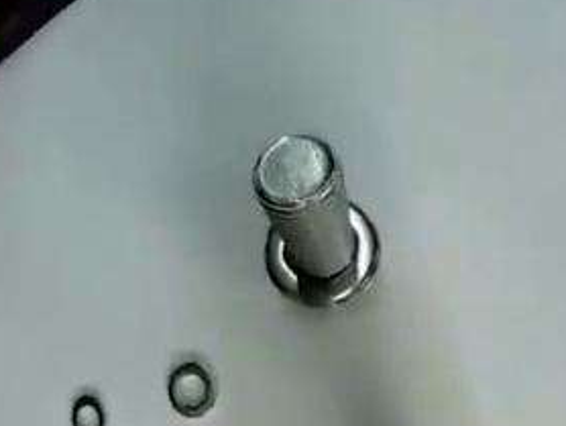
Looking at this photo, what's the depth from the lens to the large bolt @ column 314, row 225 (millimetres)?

It's about 96 millimetres away.

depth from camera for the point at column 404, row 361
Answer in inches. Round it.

It's about 5 inches away.

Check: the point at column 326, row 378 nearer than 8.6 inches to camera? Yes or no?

Yes

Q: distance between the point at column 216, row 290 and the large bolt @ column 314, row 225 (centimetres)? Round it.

Roughly 7 centimetres.

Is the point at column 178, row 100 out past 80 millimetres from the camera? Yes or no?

Yes

